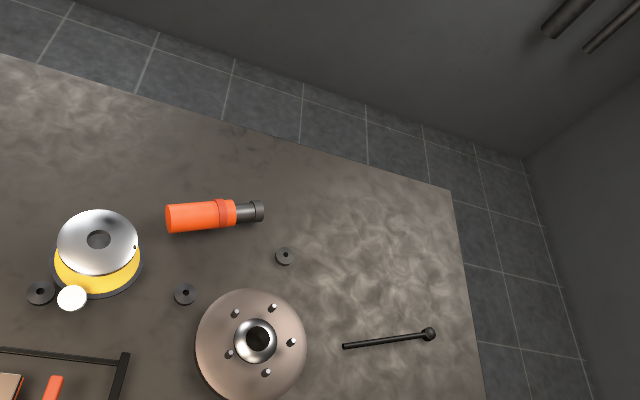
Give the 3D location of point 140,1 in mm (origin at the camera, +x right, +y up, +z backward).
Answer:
(-980, 1084, -2351)

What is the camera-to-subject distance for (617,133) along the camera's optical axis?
2.678 m

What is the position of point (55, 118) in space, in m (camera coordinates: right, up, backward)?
(-0.677, 0.209, -1.102)

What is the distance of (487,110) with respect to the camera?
2.929 meters

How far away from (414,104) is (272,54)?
1.000 m

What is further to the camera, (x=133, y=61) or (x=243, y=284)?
(x=133, y=61)

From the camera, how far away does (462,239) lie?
8.571 feet

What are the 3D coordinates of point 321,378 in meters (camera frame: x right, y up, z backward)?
(0.004, -0.426, -1.027)

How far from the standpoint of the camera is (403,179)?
1508mm

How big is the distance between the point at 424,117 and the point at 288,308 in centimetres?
226.9

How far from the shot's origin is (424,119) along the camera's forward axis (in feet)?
9.897

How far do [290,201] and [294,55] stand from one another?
161.1cm

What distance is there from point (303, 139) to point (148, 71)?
3.002ft

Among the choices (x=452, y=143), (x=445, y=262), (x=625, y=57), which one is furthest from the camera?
(x=452, y=143)

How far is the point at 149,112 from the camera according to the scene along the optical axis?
1.228 metres

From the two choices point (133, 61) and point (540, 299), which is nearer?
point (133, 61)

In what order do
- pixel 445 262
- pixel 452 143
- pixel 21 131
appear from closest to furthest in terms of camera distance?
1. pixel 21 131
2. pixel 445 262
3. pixel 452 143

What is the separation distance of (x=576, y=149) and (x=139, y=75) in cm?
279.7

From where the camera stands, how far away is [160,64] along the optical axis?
2.378 meters

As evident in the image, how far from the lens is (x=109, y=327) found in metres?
0.905

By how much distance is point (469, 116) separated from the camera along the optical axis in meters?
2.980

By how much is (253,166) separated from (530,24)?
1972 millimetres
